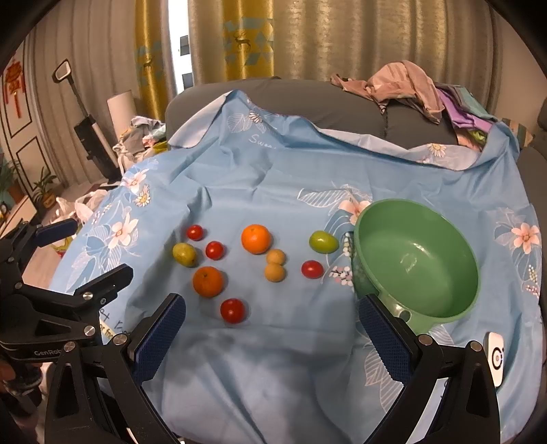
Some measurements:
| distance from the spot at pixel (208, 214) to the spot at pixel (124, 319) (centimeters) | 24.5 |
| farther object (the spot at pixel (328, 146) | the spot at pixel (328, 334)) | spot at pixel (328, 146) |
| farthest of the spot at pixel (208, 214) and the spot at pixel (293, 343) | spot at pixel (208, 214) |
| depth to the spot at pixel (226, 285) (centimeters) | 28.6 |
